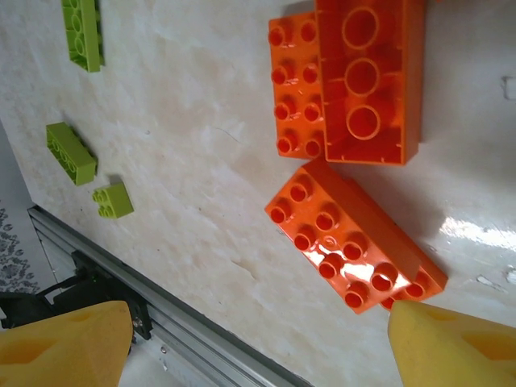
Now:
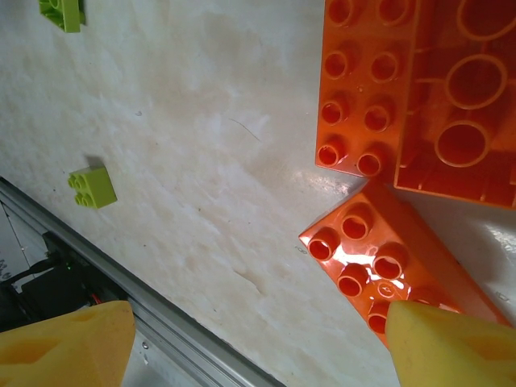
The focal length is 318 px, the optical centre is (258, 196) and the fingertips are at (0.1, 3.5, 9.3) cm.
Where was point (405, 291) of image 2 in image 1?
[341, 240]
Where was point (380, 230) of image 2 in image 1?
[318, 194]
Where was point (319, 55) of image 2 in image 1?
[270, 70]
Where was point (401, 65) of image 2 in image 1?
[319, 71]
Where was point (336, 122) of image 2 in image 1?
[286, 119]
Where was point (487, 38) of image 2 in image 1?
[360, 47]
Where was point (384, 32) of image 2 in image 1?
[306, 49]
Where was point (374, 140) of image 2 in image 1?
[314, 129]
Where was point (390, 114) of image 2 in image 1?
[320, 107]
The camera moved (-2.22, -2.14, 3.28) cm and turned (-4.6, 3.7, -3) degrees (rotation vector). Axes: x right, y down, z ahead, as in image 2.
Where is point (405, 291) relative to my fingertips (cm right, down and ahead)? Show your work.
Same point in image 1: (341, 240)
Lens distortion: small
Corrected for the turn = (341, 240) rotated by (4.6, -3.7, 3) degrees = (317, 217)
Parallax in x = 317 − 405 = -88 px
Pixels from centre = 317 − 258 = 59 px
Depth = (focal length × move right − pixels from centre × move ahead) ÷ parallax = (318 × (-2.22) − 59 × 3.28) ÷ (-88) = (-705.96 − 193.52) ÷ (-88) = -899.48 ÷ (-88) = 10.2 cm
Right of the camera = (x − centre x) × depth ÷ focal length = (405 − 258) × 10.2 ÷ 318 = 4.7 cm
Down from the camera = (y − centre y) × depth ÷ focal length = (291 − 196) × 10.2 ÷ 318 = 3.0 cm
Offset = (right, down, depth) − fingertips = (4.7, 3.0, 10.2) − (0.1, 3.5, 9.3) = (4.6, -0.5, 0.9) cm
Between the fingers? maybe
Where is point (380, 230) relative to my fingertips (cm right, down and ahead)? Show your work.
Same point in image 1: (318, 194)
Lens distortion: small
Corrected for the turn = (318, 194) rotated by (4.6, -3.7, 3) degrees = (298, 171)
Parallax in x = 298 − 380 = -82 px
Pixels from centre = 298 − 258 = 40 px
Depth = (focal length × move right − pixels from centre × move ahead) ÷ parallax = (318 × (-2.22) − 40 × 3.28) ÷ (-82) = (-705.96 − 131.2) ÷ (-82) = -837.16 ÷ (-82) = 10.2 cm
Right of the camera = (x − centre x) × depth ÷ focal length = (380 − 258) × 10.2 ÷ 318 = 3.9 cm
Down from the camera = (y − centre y) × depth ÷ focal length = (230 − 196) × 10.2 ÷ 318 = 1.1 cm
Offset = (right, down, depth) − fingertips = (3.9, 1.1, 10.2) − (0.1, 3.5, 9.3) = (3.8, -2.4, 0.9) cm
Between the fingers? no
